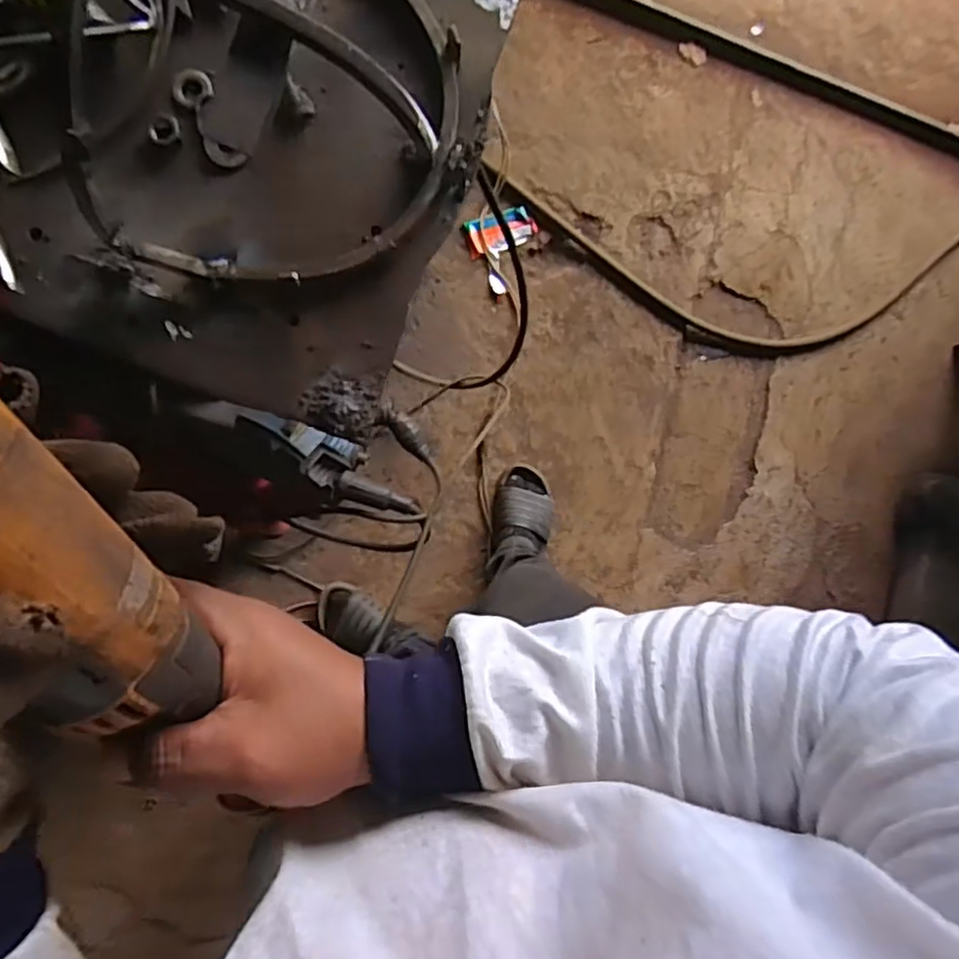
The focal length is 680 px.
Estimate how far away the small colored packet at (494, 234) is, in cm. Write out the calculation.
Edges: (469, 245), (532, 218)
Actual size ≈ 12.4 cm
Size in pixels = √((532 - 469)² + (245 - 218)²) = 69 px
Depth = focal length · actual size / size in pixels = 680 · 12.4 / 69 = 122.2 cm
